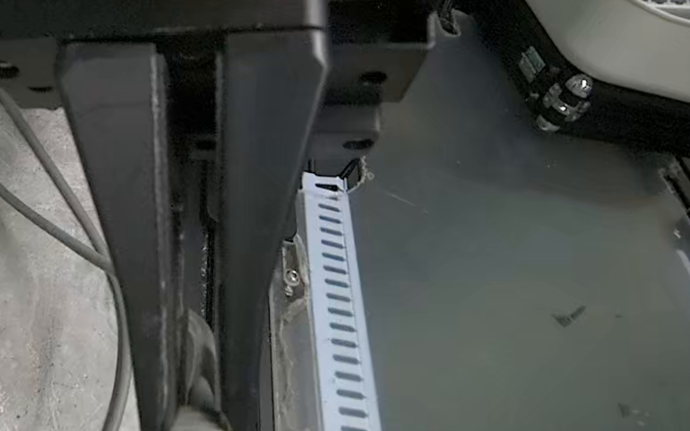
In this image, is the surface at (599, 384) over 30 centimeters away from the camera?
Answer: Yes
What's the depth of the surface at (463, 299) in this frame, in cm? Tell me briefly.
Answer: That's 50 centimeters.
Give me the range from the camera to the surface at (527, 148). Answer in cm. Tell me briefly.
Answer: Roughly 66 centimeters from the viewpoint.
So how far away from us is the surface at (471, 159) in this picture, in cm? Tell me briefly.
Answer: Approximately 61 centimeters.
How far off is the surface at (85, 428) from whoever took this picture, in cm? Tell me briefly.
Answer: Its depth is about 31 centimeters.
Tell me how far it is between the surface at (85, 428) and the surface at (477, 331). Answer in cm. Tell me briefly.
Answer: It comes to 29 centimeters.
